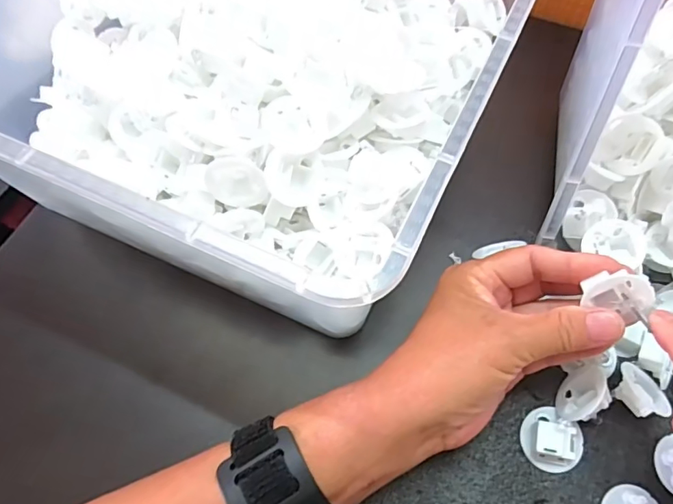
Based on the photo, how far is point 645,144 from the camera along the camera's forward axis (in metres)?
0.27

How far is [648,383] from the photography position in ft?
0.86

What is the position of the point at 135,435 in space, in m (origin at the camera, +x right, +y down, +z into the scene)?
(-0.113, 0.105, 0.299)

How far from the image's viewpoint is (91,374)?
309 millimetres

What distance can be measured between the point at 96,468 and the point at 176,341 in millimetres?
78

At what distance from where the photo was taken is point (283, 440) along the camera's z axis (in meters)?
0.23

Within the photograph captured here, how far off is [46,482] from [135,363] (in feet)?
0.24

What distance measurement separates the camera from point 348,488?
0.23 m

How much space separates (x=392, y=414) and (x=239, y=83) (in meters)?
0.19

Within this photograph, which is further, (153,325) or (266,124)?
(153,325)

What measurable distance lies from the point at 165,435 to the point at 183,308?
7.5 cm

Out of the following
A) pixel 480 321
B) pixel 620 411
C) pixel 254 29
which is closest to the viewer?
pixel 480 321

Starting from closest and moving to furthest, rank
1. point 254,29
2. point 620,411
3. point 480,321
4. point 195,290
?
point 480,321 < point 620,411 < point 254,29 < point 195,290

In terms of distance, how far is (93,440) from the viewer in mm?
297

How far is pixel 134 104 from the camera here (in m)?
0.31

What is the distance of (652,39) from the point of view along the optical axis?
261 mm

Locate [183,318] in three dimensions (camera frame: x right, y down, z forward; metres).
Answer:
(-0.094, 0.041, 0.323)

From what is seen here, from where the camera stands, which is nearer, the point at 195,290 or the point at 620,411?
the point at 620,411

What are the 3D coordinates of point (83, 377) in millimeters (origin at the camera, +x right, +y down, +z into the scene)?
(-146, 73, 308)

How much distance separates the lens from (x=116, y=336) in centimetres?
32.1

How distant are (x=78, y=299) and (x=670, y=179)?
362mm

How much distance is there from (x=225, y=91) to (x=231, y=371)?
162 millimetres

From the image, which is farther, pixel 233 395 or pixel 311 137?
pixel 233 395
